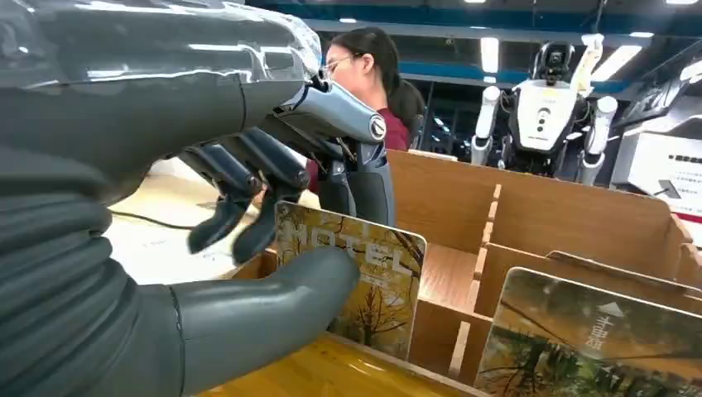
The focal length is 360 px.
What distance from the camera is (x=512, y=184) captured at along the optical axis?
9.49 inches

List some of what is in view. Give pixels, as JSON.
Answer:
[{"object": "card", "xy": [384, 300]}]

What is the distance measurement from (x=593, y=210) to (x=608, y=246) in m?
0.025

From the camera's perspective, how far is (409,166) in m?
0.265

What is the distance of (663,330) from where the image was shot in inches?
3.69

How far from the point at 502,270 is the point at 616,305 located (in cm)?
8.3

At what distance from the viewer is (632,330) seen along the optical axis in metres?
0.097

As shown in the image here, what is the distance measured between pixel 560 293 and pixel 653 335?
0.082ft

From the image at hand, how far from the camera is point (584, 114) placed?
183.0 centimetres

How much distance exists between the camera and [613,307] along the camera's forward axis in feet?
0.318

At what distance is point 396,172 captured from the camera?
26.9 cm

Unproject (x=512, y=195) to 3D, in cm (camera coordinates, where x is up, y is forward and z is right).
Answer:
(0.3, 24.2, 10.6)

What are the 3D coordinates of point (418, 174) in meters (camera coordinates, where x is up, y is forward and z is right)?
(0.019, 0.264, 0.045)

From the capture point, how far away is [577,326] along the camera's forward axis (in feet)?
0.339
